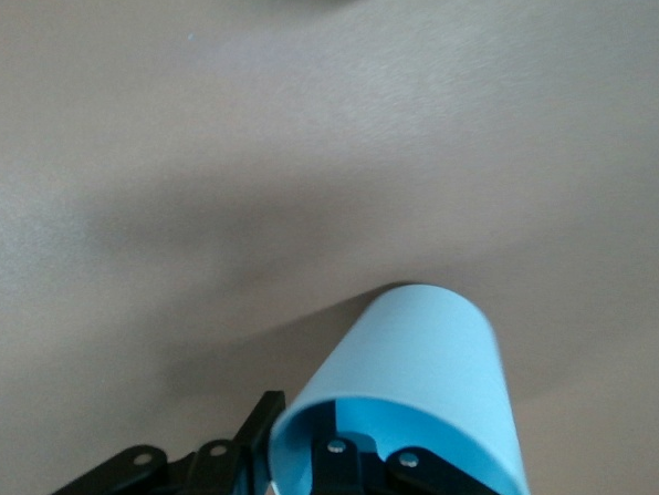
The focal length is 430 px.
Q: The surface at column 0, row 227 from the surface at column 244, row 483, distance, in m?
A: 0.160 m.
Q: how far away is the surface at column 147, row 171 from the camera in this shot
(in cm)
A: 17.6 cm.
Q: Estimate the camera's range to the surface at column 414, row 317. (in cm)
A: 15.4 cm.
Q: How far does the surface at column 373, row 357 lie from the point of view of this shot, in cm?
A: 13.0 cm.
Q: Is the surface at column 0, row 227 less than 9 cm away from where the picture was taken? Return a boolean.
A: False
